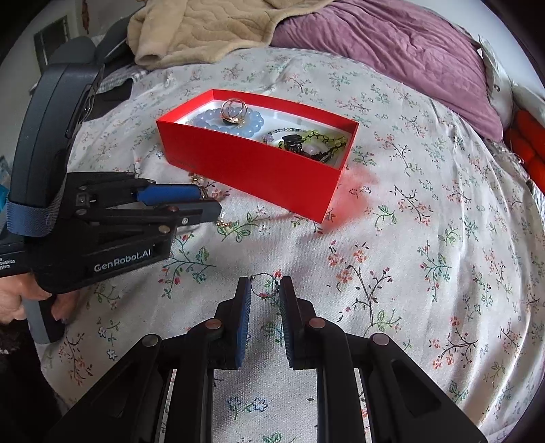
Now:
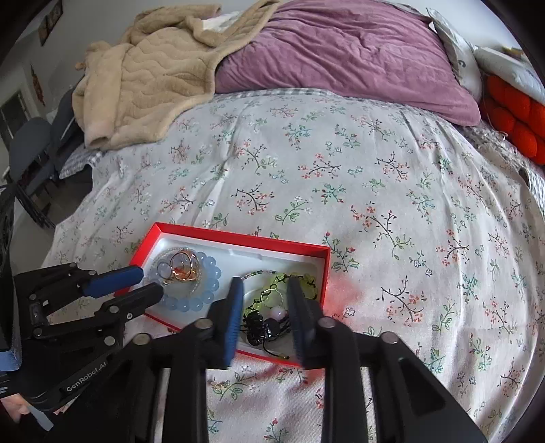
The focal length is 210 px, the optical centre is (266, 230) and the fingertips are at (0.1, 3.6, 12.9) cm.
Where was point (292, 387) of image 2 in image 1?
[305, 235]
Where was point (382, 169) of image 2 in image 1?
[404, 123]
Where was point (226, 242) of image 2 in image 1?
[272, 108]
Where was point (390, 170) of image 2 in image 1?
[411, 126]
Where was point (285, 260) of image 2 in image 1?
[320, 126]
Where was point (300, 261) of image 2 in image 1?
[332, 129]
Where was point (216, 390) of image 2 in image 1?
[220, 230]
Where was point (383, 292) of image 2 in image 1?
[395, 189]
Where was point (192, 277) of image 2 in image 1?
[237, 121]
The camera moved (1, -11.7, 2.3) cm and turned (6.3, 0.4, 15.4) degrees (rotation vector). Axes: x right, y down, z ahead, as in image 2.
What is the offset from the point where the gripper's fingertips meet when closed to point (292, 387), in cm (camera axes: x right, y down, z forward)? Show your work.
Match in image 1: (305, 235)
Lens distortion: too large to triangulate
Depth ~ 13.8 cm
Right of the camera ~ 2.1 cm
Down from the camera ~ 13.1 cm
From the fingertips = (right, down, depth) - fingertips = (2.1, 13.1, 13.8) - (0.1, 3.6, 12.9) = (2.0, 9.5, 0.9) cm
Would closing now pinch that exact spot? no
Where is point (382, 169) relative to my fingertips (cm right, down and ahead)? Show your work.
Match in image 1: (404, 123)
Lens distortion: too large to triangulate
Depth ~ 26.4 cm
Right of the camera ~ 16.9 cm
Down from the camera ~ -9.0 cm
From the fingertips = (right, down, depth) - fingertips = (16.9, -9.0, 26.4) - (0.1, 3.6, 12.9) = (16.8, -12.6, 13.5) cm
Would closing now pinch that exact spot? no
